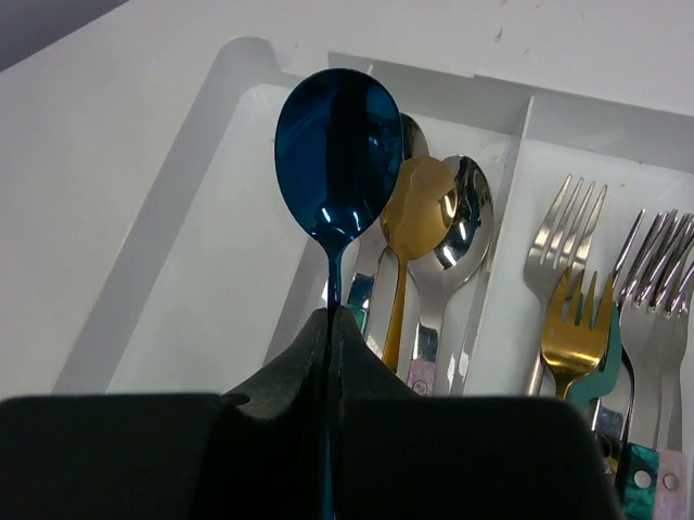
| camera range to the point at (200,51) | 267 millimeters |
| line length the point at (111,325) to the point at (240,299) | 62 millimeters |
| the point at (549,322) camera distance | 182 millimeters |
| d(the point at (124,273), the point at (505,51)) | 243 millimeters |
